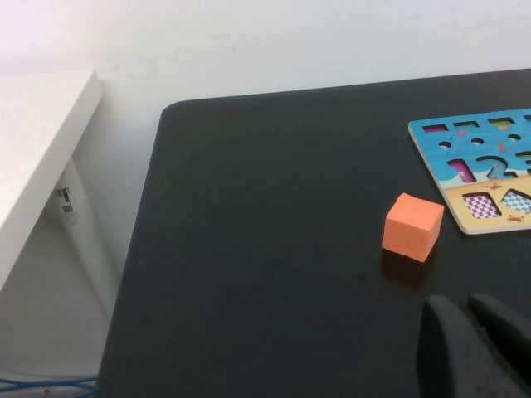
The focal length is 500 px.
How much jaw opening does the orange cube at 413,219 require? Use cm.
My estimate is 4.8cm.

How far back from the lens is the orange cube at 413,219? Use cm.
Around 40.6cm.

